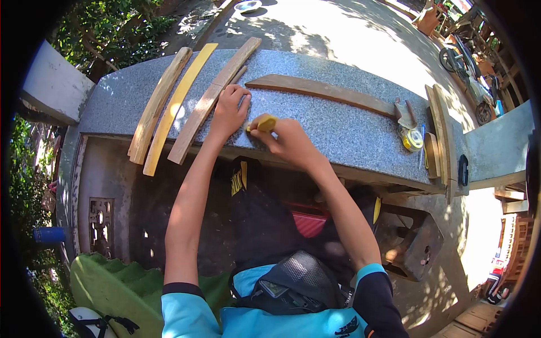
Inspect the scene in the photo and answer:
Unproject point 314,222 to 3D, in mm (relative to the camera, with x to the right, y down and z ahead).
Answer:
(118, 139, 484)

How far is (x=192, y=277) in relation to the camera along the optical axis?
18.2 cm

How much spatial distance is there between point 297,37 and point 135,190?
223.4 centimetres

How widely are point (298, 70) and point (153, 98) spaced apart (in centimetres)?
40.2

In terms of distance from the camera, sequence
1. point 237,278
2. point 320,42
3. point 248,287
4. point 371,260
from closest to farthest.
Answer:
point 371,260
point 248,287
point 237,278
point 320,42

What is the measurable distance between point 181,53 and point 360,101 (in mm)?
529

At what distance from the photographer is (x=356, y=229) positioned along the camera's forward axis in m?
0.25

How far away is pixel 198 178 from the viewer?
0.26m

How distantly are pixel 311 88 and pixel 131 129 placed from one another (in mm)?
517

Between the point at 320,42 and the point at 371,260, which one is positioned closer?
the point at 371,260

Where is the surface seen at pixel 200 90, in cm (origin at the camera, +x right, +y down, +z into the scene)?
(-19.1, -21.8, 38.2)

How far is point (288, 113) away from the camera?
1.202ft

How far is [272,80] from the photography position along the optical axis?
14.36 inches

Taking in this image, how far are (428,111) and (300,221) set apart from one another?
0.58 m

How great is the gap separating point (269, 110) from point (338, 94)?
0.564 feet

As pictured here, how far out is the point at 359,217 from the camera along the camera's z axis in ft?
0.83

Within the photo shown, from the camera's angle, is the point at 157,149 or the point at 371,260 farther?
the point at 157,149

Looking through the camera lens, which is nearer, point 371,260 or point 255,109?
point 371,260

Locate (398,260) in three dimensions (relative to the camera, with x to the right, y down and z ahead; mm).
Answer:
(521, 360, 518)

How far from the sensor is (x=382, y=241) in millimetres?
969

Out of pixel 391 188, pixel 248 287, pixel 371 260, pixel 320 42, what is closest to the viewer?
pixel 371 260

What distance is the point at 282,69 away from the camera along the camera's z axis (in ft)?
1.27

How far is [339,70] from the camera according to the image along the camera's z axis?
390 millimetres
